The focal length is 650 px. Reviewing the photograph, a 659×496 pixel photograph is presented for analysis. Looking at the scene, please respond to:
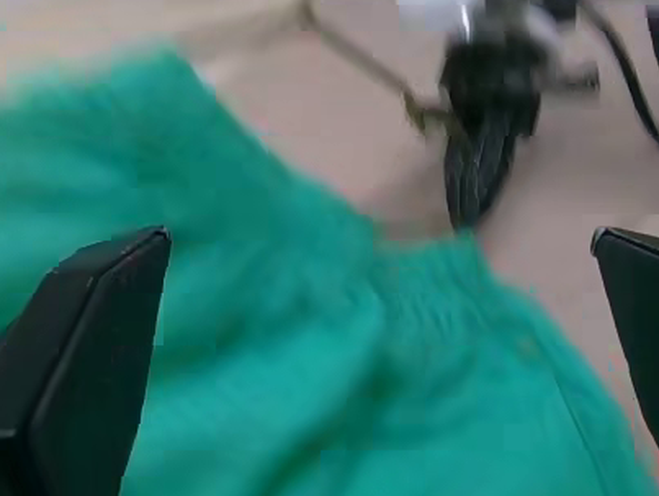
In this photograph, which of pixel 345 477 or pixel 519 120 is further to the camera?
pixel 519 120

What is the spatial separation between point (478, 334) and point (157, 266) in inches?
9.16

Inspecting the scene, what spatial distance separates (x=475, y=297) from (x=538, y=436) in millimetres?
75

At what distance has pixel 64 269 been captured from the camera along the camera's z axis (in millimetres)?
79

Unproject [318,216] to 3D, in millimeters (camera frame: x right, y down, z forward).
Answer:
(-6, -16, 332)

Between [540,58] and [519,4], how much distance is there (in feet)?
0.106

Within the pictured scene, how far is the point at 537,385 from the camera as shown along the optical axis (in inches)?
11.60

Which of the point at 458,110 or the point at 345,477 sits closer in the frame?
the point at 345,477

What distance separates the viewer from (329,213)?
343mm

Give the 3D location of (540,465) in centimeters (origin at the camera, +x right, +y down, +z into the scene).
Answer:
(8.5, 8.8, 26.4)

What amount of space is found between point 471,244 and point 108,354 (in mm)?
312

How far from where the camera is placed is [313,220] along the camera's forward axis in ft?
1.075

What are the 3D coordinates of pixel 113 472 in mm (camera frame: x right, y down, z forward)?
(-26, 27, 78)

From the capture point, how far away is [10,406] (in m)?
0.060

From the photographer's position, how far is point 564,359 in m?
0.301

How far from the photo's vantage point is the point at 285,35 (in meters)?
0.687

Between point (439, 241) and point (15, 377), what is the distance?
330 millimetres

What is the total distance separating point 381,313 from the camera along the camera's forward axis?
0.299 metres

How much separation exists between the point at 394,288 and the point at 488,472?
0.097 meters

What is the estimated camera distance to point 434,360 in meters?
0.291
